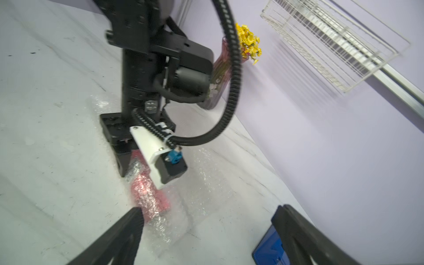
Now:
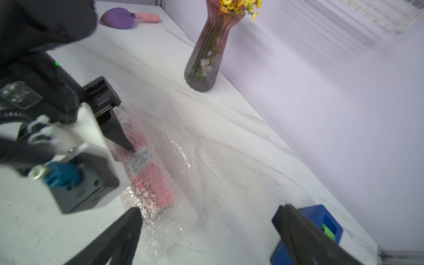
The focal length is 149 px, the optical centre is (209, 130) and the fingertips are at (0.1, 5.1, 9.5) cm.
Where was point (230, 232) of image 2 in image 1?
[222, 227]
